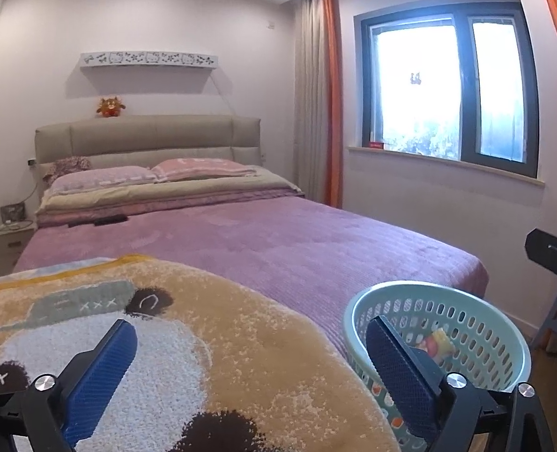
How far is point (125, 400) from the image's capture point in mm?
162

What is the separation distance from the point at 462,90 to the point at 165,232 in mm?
2070

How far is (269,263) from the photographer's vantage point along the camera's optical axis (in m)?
0.91

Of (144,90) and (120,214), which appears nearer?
(120,214)

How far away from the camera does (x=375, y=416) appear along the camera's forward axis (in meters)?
0.17

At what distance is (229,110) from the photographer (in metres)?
2.47

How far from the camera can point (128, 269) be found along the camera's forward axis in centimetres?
34.6

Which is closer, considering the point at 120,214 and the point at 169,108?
the point at 120,214

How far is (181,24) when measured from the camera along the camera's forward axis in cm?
196.9

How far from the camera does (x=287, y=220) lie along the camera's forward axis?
1.41 m

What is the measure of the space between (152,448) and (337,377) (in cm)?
15.0

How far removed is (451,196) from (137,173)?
2037 millimetres

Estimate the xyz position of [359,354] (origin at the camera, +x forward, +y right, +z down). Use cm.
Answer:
(26.2, 8.3, 12.8)

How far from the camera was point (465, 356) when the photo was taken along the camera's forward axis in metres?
0.36

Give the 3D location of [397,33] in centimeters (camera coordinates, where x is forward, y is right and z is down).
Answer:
(187.2, 103.5, -161.2)

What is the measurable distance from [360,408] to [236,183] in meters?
1.76

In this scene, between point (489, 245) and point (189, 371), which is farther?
point (489, 245)

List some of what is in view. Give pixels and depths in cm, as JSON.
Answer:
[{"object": "bed", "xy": [252, 250], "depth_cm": 101.1}, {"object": "panda blanket", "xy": [140, 381], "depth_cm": 18.5}]
